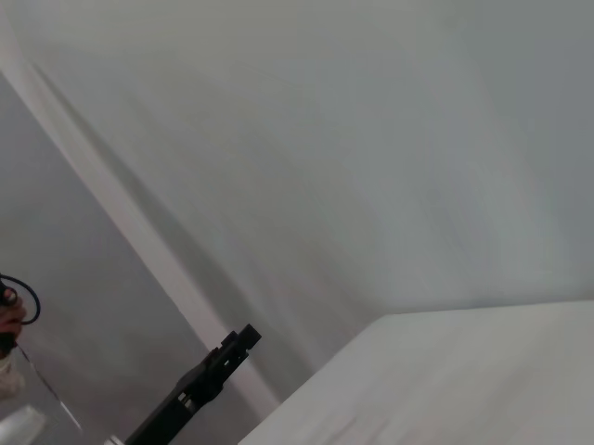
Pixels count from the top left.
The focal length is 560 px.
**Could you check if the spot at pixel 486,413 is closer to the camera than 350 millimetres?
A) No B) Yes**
A

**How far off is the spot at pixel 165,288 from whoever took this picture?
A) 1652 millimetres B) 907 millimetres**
A

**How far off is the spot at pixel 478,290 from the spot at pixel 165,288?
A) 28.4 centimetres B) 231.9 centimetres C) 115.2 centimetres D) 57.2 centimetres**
C

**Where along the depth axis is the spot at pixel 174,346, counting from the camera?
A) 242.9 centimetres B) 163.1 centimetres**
B

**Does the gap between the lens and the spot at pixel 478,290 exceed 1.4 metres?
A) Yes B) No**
B

